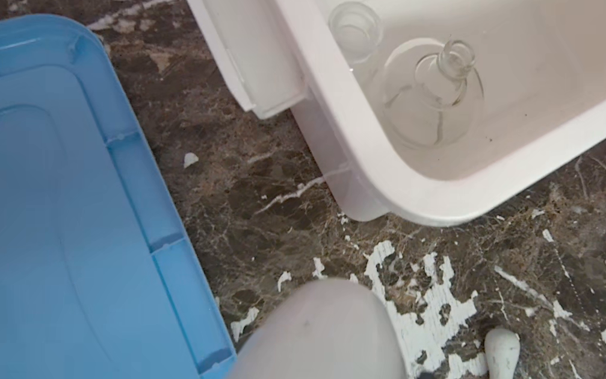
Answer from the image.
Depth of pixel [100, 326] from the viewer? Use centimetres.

27.7

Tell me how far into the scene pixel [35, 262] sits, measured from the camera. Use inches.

11.2

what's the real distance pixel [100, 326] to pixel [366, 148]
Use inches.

8.5

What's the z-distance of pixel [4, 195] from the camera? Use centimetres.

29.2

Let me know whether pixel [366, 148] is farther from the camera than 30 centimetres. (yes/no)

no

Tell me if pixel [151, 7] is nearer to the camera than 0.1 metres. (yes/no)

no

